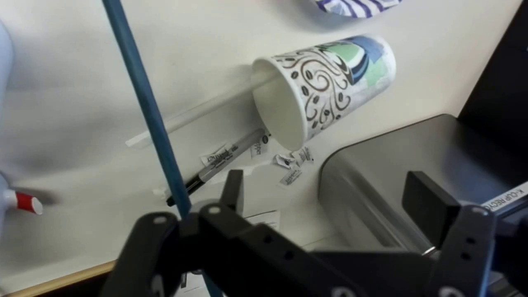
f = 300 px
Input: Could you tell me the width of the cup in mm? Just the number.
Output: 65
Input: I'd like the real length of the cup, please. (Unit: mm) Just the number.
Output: 130
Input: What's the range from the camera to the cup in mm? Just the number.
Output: 235
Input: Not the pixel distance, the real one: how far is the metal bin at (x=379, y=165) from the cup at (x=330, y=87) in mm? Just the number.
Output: 185
